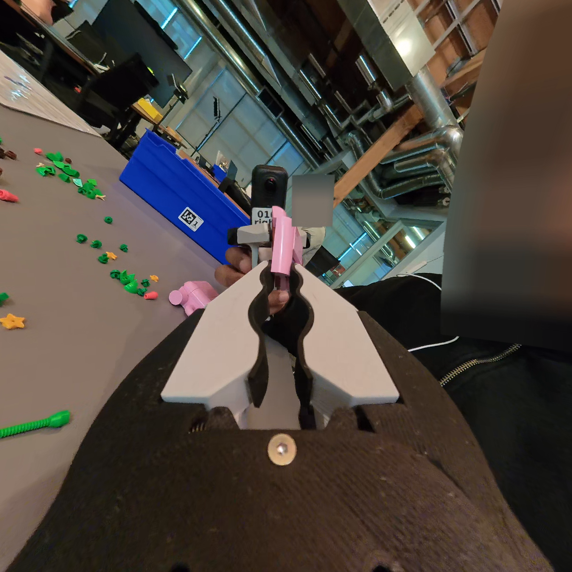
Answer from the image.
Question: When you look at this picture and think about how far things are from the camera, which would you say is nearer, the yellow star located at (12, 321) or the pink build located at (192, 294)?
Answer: the yellow star

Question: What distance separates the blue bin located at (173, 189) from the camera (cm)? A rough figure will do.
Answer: roughly 45 cm

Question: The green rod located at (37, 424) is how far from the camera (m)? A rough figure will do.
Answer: roughly 0.11 m

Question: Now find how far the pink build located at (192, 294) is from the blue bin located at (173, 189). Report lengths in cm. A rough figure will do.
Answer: roughly 28 cm

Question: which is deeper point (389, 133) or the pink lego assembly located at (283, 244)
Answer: point (389, 133)

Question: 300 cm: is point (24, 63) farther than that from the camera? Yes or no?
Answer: no

